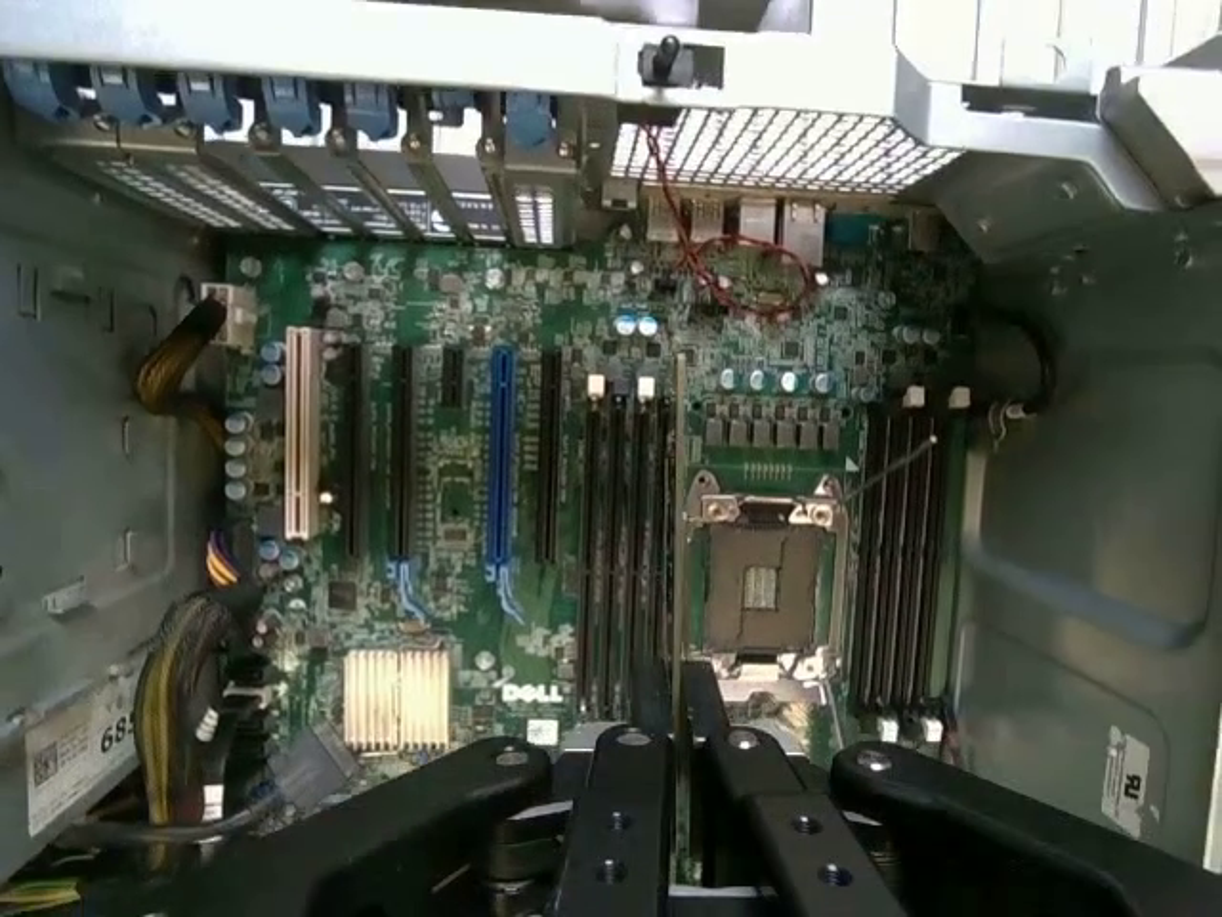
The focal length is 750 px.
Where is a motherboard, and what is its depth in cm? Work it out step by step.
Location: (527, 476)
Edges: (228, 514), (854, 490)
Size in pixels = √((854 − 228)² + (514 − 490)²) = 626 px
Real size ≈ 27.1 cm
Depth = focal length × real size / size in pixels = 750 × 27.1 / 626 = 32.5 cm
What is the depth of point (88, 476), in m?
0.237
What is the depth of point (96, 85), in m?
0.175
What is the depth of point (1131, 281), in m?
0.245
